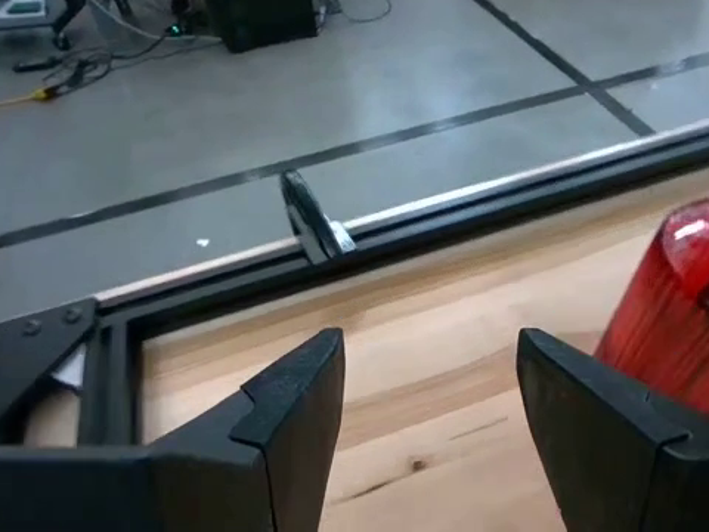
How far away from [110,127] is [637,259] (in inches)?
90.36

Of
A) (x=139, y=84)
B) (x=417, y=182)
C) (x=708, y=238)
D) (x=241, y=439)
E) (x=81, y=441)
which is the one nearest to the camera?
(x=241, y=439)

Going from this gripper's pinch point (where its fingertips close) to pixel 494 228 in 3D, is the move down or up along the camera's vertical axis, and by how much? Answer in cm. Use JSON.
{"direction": "up", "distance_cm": 4.3}

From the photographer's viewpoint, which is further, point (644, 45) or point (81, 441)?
point (644, 45)

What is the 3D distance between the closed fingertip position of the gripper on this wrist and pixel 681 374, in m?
0.07

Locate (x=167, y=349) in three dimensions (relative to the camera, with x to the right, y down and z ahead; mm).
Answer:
(-98, 44, 260)

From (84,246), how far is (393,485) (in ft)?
5.62

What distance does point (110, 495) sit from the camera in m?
0.04

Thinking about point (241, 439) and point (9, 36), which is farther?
point (9, 36)

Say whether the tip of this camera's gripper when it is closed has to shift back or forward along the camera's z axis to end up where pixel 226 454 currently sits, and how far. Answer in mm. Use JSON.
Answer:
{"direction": "back", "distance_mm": 53}

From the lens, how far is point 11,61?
8.730 ft

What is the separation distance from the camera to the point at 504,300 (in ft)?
0.83

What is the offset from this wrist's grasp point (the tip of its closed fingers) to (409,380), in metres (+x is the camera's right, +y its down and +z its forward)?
(0.008, 0.035, 0.121)

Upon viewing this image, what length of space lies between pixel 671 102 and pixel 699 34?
0.64 meters

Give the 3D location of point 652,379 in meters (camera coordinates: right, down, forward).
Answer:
(0.086, 0.033, 0.131)

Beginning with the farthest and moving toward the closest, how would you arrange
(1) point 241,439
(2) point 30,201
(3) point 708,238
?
(2) point 30,201 → (3) point 708,238 → (1) point 241,439

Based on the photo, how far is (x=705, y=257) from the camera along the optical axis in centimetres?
10.9

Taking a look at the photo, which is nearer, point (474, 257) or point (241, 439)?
point (241, 439)

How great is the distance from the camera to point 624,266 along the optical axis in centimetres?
25.5

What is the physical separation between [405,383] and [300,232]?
0.10 m

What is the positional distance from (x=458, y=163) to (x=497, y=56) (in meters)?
0.80

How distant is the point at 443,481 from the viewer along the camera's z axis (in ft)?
0.65

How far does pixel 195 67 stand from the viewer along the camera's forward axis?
2.40 meters

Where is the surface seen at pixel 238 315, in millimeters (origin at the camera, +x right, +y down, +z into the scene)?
(-63, 27, 268)

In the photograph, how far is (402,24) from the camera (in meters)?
2.47

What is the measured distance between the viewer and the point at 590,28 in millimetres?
2233

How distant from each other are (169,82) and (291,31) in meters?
0.65
